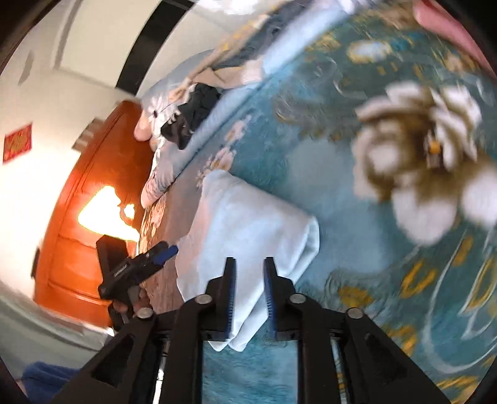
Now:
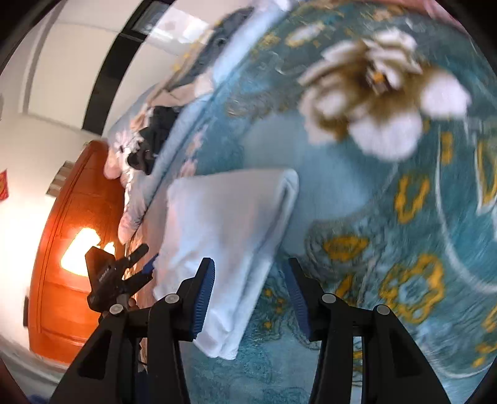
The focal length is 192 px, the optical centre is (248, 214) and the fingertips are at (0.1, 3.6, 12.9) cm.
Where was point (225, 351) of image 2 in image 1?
[235, 343]
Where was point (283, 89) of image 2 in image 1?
[338, 114]
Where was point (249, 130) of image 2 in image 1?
[296, 146]
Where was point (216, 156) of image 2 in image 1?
[258, 158]
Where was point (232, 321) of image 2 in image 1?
[246, 320]
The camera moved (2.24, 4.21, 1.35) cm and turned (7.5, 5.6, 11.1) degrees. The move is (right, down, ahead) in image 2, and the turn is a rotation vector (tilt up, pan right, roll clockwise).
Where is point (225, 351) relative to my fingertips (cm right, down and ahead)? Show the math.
Match in image 1: (235, 343)
Lens distortion: too large to triangulate
Estimated depth: about 14.0 cm
Right of the camera: about -2.0 cm
Down from the camera: about 12.4 cm
From the fingertips = (right, down, depth) - fingertips = (-2.0, 12.4, 14.0) - (0.1, 3.6, 12.9) = (-2.1, 8.8, 1.1) cm
Would closing now pinch that exact spot? no
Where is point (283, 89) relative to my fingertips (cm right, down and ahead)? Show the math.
Match in image 1: (338, 114)
Lens distortion: large, but it mostly cancels out here
With the camera's turn undone = (338, 114) rotated by (-7.5, -5.6, -11.1) degrees = (295, 135)
Disparity in y = 135 - 89 = 46 px
Pixels from centre = 135 - 214 = -79 px
Depth = (focal length * move down - pixels from centre * move ahead) / disparity = (192 * 4.21 - (-79) * 1.35) / 46 = (808.32 - (-106.65)) / 46 = 914.97 / 46 = 19.9 cm
Right of the camera: about 4.4 cm
Down from the camera: about -15.5 cm
From the fingertips = (right, down, depth) - fingertips = (4.4, -15.5, 19.9) - (0.1, 3.6, 12.9) = (4.3, -19.1, 7.0) cm
Would closing now pinch that exact spot? no
